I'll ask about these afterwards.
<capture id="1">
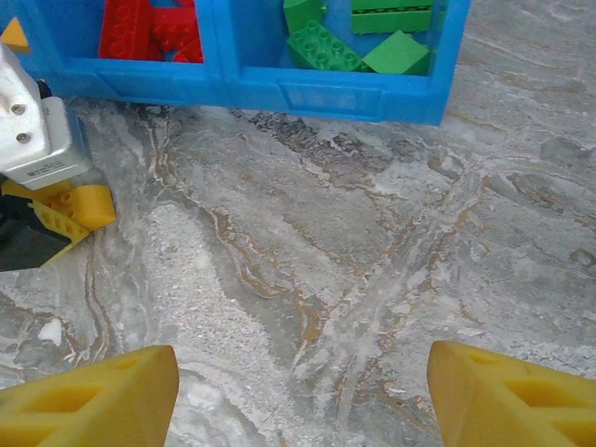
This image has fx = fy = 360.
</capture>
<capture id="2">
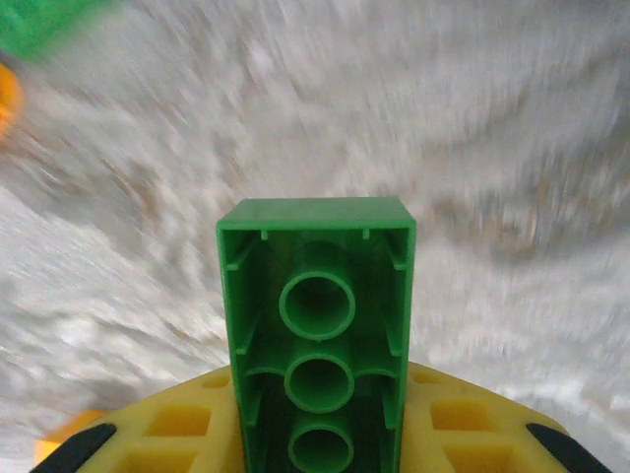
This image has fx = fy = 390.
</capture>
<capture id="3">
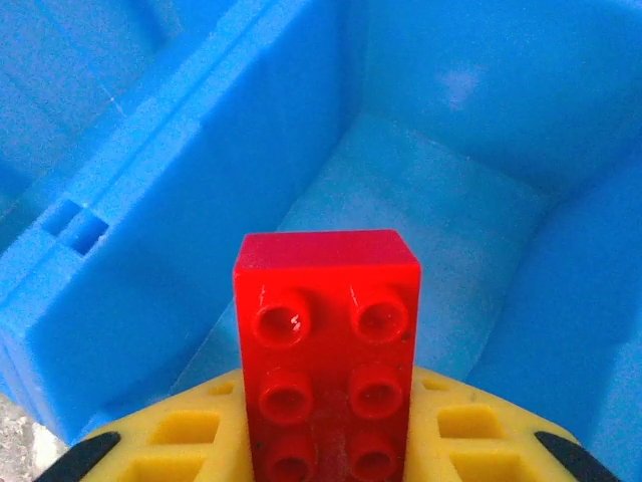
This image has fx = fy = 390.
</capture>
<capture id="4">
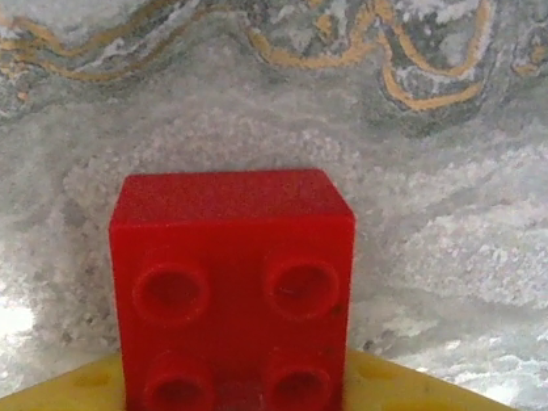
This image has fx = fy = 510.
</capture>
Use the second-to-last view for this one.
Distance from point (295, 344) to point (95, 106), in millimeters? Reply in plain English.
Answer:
The straight-line distance between point (95, 106) and point (295, 344) is 265mm.
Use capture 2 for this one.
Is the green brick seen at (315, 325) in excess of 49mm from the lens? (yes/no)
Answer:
Yes
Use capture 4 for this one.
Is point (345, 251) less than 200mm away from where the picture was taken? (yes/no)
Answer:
Yes
